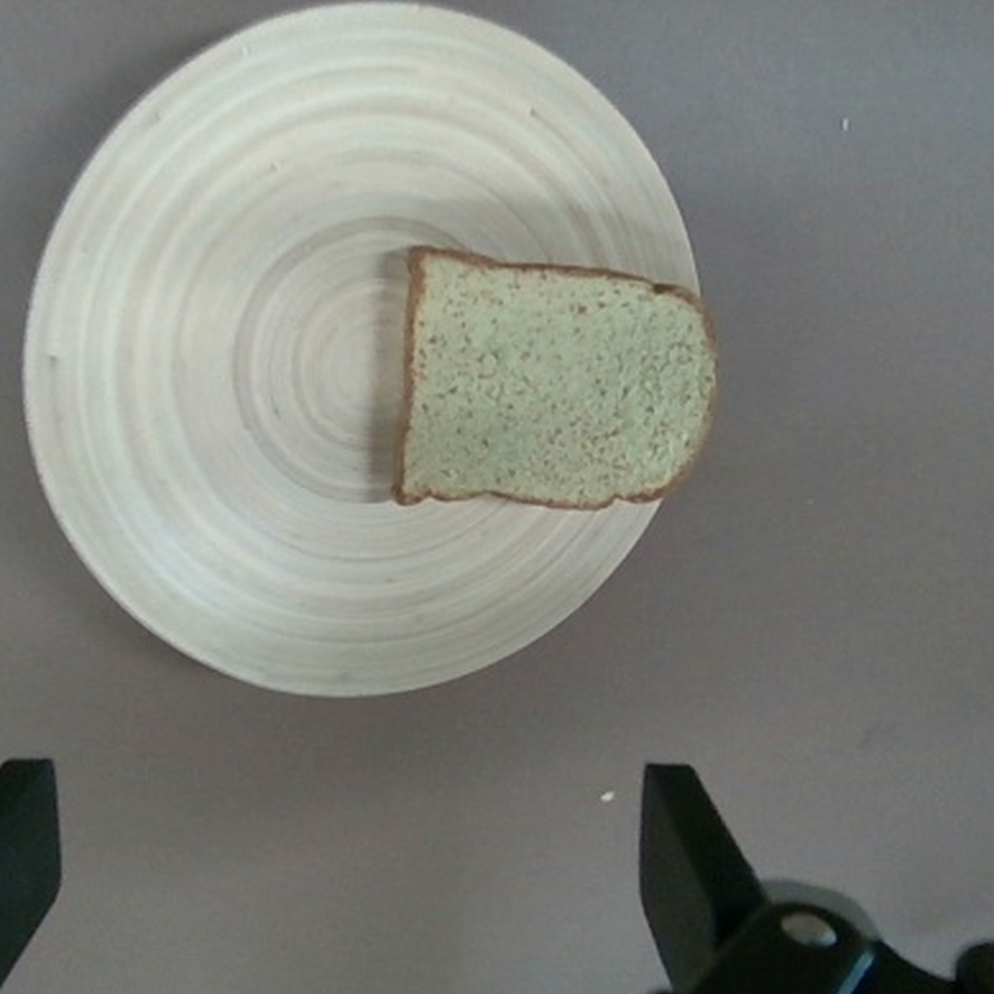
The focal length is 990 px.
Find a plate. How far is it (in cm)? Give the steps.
Position in the image: (213, 346)
Endpoints: (290, 691), (417, 5)
Size in the image = sqrt((417 - 290)^2 + (691 - 5)^2) = 698 px
Real size: about 31.1 cm
Distance = focal length * real size / size in the image = 990 * 31.1 / 698 = 44.1 cm
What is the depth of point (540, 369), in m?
0.453
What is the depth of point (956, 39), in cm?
52.0
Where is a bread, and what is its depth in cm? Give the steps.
Position in the image: (560, 384)
Endpoints: (406, 374), (715, 395)
Size in the image = sqrt((715 - 406)^2 + (395 - 374)^2) = 310 px
Real size: about 14.3 cm
Distance = focal length * real size / size in the image = 990 * 14.3 / 310 = 45.7 cm
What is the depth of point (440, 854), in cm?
56.0
